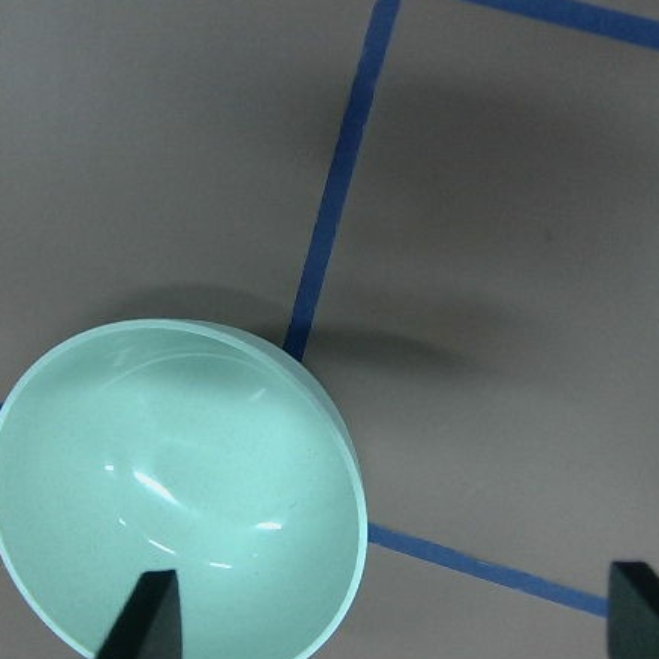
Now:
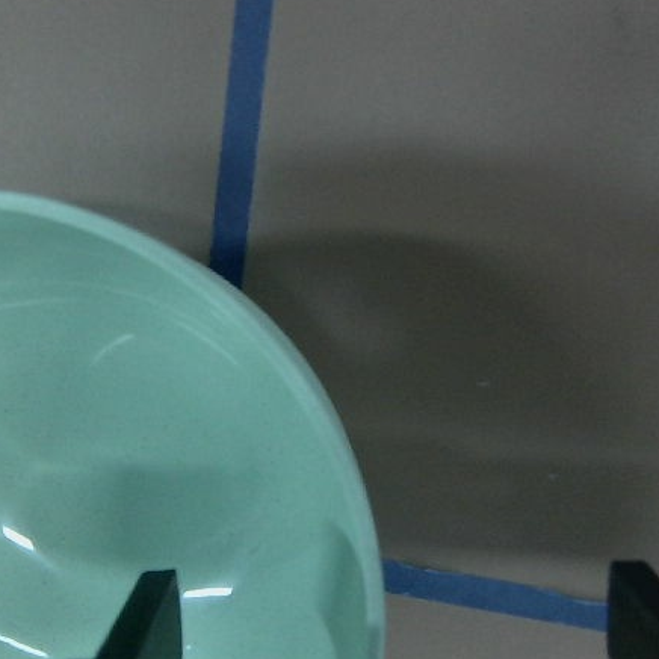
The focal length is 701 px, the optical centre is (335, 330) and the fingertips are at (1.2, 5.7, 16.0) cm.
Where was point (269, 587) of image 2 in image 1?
[300, 528]
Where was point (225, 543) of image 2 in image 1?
[277, 499]
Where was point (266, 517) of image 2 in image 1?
[303, 489]
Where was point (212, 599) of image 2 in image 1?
[267, 530]
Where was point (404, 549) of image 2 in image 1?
[380, 518]
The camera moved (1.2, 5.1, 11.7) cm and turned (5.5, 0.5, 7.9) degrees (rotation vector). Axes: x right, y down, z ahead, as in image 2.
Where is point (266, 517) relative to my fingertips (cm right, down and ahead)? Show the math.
Match in image 1: (303, 489)
Lens distortion: small
Without the rotation = (303, 489) rotated by (-5.5, -0.5, -7.9) degrees = (323, 565)
Parallax in x = 323 - 266 = 57 px
Pixels from centre = 323 - 335 = -12 px
Depth = (focal length * move right - pixels from centre * move ahead) / parallax = (701 * 1.2 - (-12) * 11.7) / 57 = (841.2 - (-140.4)) / 57 = 981.6 / 57 = 17.2 cm
Right of the camera = (x - centre x) * depth / focal length = (266 - 335) * 17.2 / 701 = -1.7 cm
Down from the camera = (y - centre y) * depth / focal length = (517 - 330) * 17.2 / 701 = 4.6 cm
Offset = (right, down, depth) - fingertips = (-1.7, 4.6, 17.2) - (1.2, 5.7, 16.0) = (-2.9, -1.1, 1.2) cm
Between the fingers? maybe
